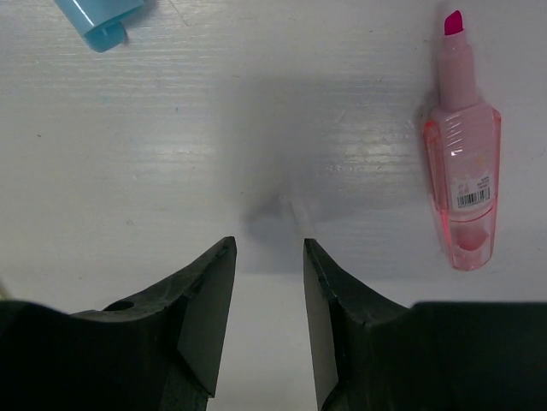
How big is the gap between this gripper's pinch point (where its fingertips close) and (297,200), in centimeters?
2.4

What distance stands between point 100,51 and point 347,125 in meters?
0.091

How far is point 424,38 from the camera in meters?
0.116

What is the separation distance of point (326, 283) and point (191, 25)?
95mm

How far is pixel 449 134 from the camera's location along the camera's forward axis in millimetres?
125

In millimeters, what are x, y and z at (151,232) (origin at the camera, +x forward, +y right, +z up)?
(162, -63, -14)

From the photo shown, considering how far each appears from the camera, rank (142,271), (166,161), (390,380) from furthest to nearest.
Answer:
(142,271) → (166,161) → (390,380)

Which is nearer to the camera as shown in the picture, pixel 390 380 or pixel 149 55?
pixel 390 380

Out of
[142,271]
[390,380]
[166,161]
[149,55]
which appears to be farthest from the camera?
[142,271]

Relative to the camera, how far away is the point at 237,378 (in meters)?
0.237

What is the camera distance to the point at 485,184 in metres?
0.135

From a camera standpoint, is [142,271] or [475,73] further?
[142,271]

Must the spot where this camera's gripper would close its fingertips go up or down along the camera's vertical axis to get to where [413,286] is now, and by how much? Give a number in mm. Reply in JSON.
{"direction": "down", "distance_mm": 27}

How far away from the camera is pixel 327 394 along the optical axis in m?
0.076

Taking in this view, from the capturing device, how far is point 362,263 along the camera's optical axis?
17.5 centimetres

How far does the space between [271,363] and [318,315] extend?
15.8cm

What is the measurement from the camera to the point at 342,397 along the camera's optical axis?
68 mm

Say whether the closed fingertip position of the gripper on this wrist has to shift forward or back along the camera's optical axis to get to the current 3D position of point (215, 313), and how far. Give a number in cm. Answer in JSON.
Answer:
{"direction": "back", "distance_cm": 4.1}

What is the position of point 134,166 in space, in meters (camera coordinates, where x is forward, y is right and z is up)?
(0.142, -0.062, 0.016)

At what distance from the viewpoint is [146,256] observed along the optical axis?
0.171 meters

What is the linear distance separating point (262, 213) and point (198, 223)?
0.031 metres

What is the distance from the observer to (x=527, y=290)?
0.189 metres

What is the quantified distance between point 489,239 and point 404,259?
40 millimetres

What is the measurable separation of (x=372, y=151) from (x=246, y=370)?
6.92 inches

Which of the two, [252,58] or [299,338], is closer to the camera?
[252,58]

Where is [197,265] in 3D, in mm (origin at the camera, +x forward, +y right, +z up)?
(107, -26, -20)

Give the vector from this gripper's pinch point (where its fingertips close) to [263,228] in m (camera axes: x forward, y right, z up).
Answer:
(0.012, -0.002, 0.007)
